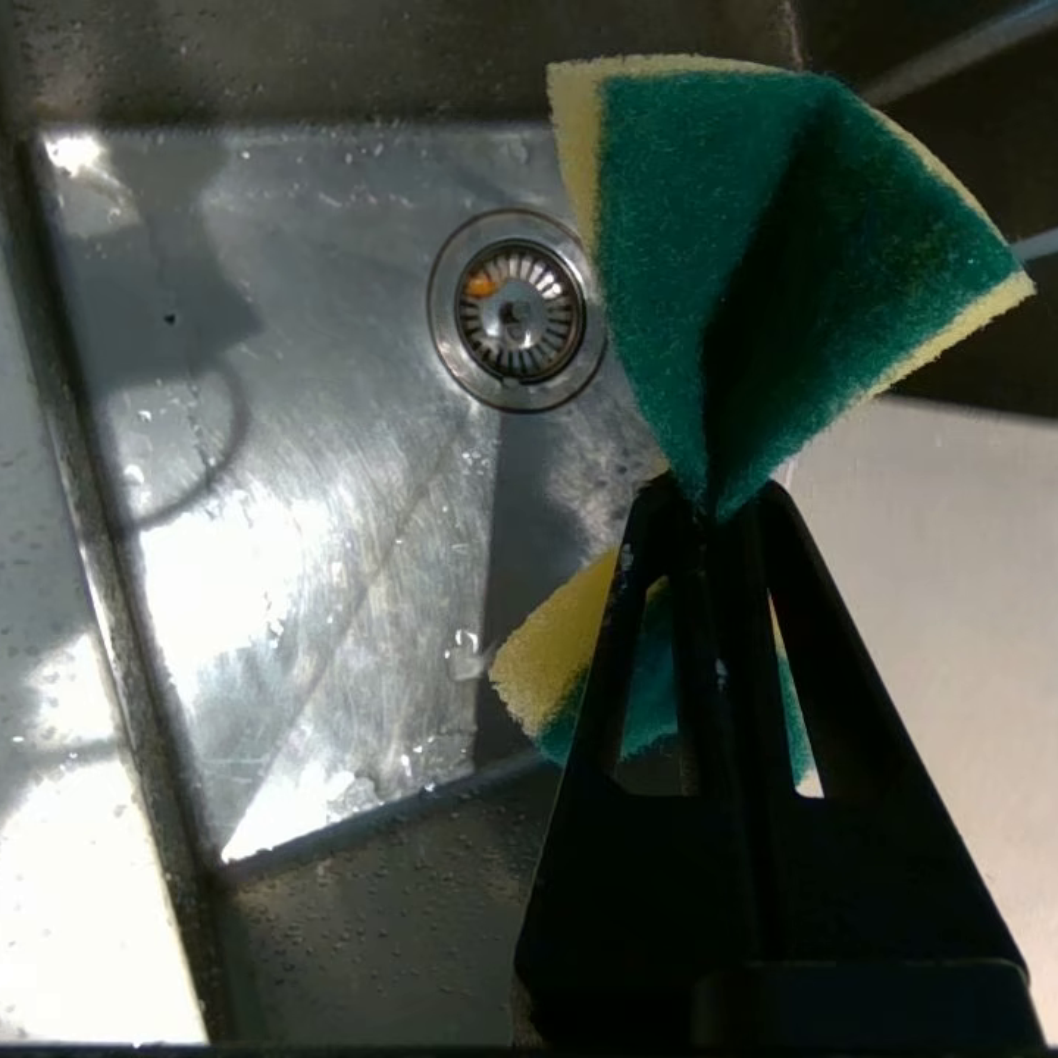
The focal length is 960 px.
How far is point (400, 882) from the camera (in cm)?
46.7
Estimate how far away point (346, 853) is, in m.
0.488
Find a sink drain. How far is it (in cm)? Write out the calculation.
Pixel: (516, 313)
Edge pixels: (483, 215), (545, 408)
Size in pixels = √((545 - 483)² + (408 - 215)²) = 203 px
Real size ≈ 10.9 cm
Distance = focal length · real size / size in pixels = 960 · 10.9 / 203 = 51.5 cm
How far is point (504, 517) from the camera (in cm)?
53.8
